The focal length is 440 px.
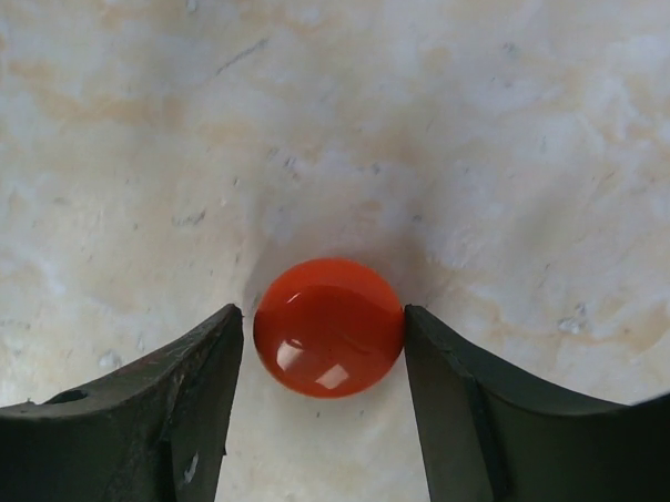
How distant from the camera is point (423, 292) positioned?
153 mm

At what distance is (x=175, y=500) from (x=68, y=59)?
0.136 meters

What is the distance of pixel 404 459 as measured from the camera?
16.8 centimetres

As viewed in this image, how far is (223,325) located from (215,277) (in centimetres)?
3.3

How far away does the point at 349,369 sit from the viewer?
13.7 cm

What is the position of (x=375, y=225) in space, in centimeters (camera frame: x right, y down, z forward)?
(1.4, -0.9, 14.9)

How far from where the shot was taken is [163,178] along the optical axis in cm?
14.8

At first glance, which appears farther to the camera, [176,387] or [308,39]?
[308,39]

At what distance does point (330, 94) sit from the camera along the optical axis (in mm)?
140

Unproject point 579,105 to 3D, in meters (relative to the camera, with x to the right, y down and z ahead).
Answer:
(0.078, -0.047, 0.138)

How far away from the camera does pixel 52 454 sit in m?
0.049

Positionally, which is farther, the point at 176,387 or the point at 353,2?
the point at 353,2

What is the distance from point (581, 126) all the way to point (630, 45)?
2.7 centimetres

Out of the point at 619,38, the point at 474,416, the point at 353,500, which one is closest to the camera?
the point at 474,416

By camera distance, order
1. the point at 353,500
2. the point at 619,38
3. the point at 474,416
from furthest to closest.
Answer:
the point at 353,500 → the point at 619,38 → the point at 474,416

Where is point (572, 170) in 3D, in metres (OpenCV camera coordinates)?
(0.079, -0.027, 0.142)

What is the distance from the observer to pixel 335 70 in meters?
0.138

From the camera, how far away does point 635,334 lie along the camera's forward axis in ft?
0.504

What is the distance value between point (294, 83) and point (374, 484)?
15.3cm

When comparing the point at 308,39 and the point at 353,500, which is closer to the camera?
the point at 308,39

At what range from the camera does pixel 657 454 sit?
39 millimetres

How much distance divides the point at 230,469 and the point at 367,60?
0.526 feet

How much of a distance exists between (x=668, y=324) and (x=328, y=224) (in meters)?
0.126
